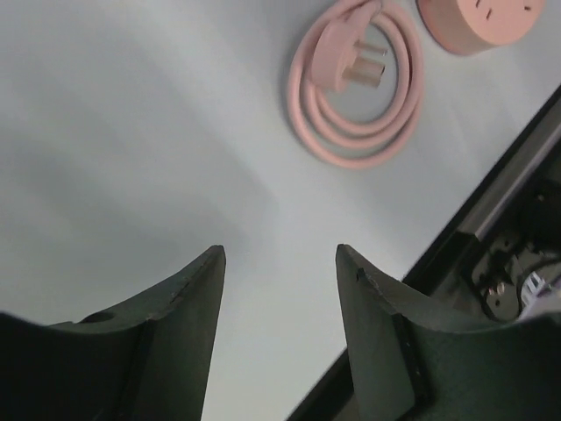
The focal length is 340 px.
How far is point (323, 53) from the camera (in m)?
0.191
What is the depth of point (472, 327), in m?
0.061
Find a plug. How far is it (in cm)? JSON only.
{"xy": [468, 26], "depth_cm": 22.6}
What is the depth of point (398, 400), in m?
0.073
